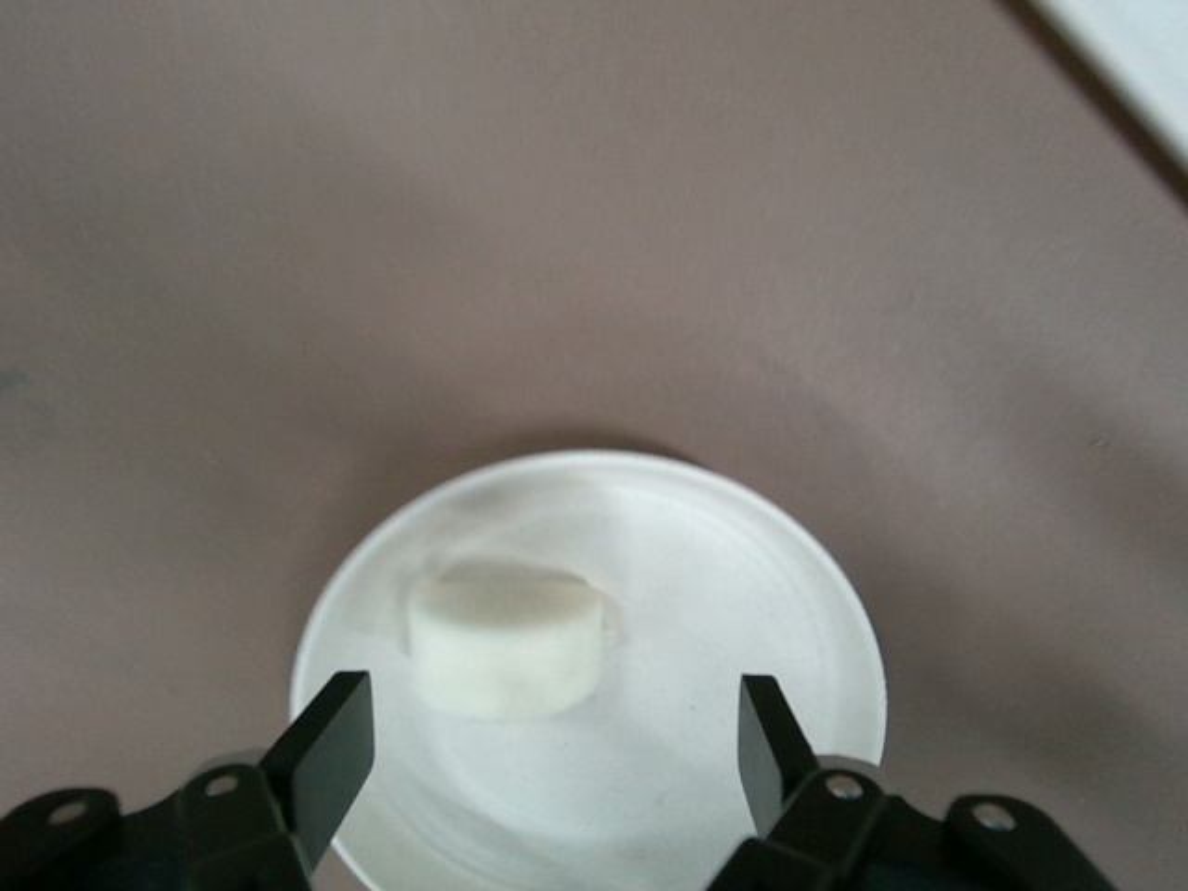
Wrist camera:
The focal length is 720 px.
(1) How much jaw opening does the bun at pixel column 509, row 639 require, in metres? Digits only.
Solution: 0.07
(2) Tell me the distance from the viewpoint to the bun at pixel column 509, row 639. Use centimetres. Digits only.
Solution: 23
